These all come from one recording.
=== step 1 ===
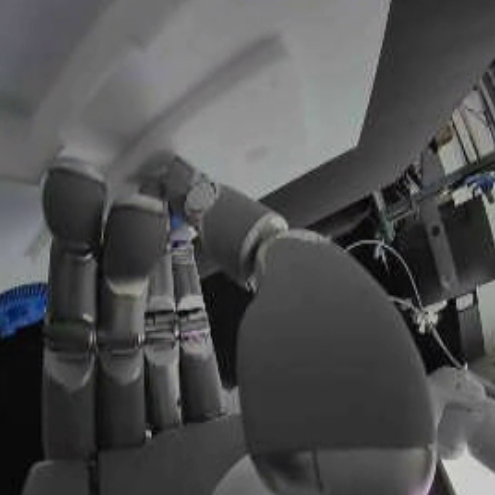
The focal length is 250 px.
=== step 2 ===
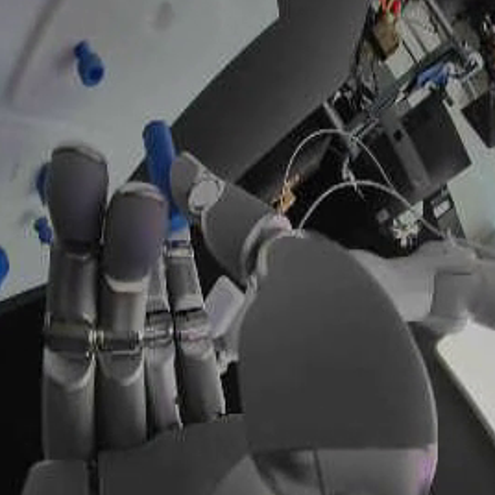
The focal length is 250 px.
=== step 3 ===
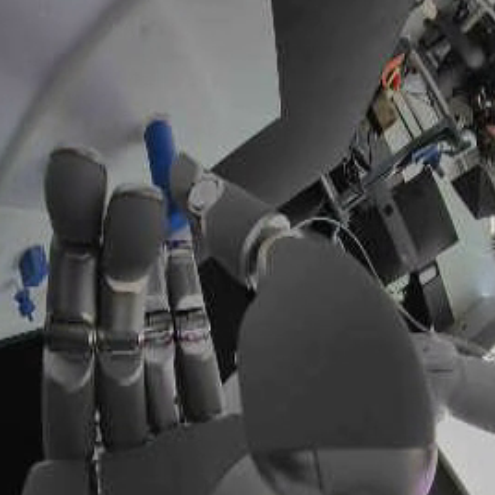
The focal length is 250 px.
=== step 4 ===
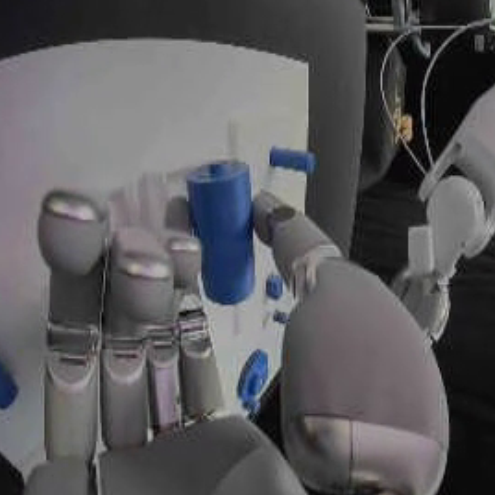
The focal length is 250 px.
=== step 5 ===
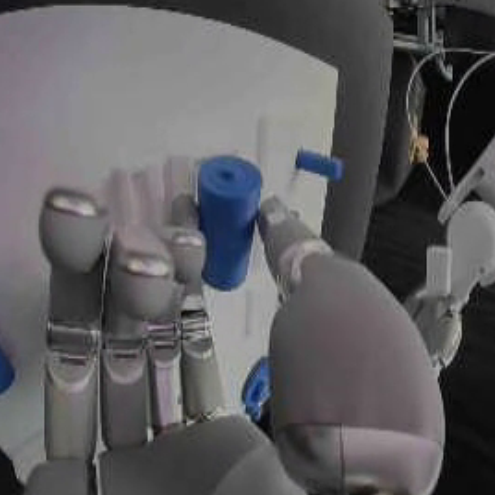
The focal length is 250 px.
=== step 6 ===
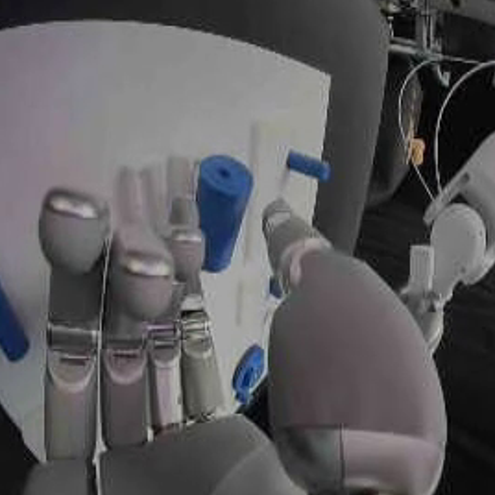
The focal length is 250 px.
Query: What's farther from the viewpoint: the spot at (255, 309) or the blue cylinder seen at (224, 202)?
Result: spot at (255, 309)
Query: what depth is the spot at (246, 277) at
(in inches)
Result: 10.2
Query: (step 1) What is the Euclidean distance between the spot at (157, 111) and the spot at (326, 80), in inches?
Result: 3.2
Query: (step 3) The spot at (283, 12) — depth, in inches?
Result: 4.8
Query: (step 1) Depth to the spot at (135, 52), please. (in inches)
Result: 2.5
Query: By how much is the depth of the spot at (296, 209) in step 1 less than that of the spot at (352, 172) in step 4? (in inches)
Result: 6.8
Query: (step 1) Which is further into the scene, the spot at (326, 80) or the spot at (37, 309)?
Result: spot at (37, 309)
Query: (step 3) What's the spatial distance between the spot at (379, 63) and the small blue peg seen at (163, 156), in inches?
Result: 9.7
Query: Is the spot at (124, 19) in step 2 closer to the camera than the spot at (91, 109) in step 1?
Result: no
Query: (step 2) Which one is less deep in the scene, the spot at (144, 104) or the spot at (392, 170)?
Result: spot at (144, 104)
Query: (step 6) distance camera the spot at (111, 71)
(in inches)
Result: 4.2
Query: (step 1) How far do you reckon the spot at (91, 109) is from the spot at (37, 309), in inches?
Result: 7.2
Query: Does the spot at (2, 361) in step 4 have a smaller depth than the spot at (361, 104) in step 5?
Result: yes
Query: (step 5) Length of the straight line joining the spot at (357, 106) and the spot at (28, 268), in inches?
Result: 17.1
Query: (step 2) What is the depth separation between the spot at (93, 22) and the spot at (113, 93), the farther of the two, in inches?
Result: 2.0
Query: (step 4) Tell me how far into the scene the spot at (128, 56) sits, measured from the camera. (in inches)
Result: 4.5
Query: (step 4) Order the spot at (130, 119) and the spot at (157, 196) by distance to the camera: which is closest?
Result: spot at (130, 119)
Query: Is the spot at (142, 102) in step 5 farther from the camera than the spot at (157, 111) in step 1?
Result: yes
